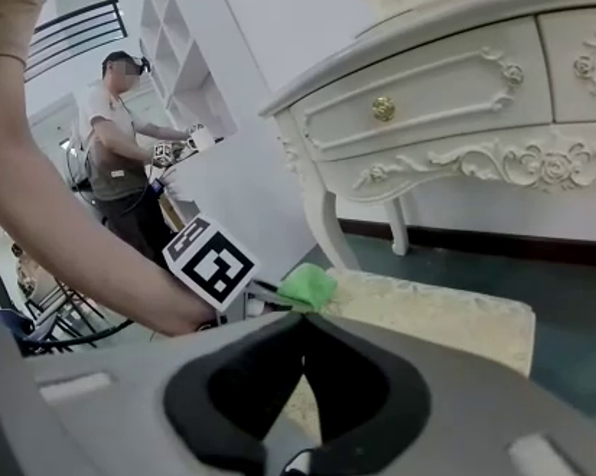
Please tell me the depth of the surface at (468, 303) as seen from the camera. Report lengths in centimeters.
It's 24.3 centimeters away.
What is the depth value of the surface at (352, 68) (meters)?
Approximately 0.244 meters.
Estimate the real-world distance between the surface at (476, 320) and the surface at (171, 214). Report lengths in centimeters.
~214.7 centimeters
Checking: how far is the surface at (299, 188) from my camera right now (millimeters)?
Roughly 1239 millimeters.
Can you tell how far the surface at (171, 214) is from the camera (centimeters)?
About 183.8 centimeters from the camera.
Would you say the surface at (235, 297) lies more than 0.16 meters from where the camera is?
yes
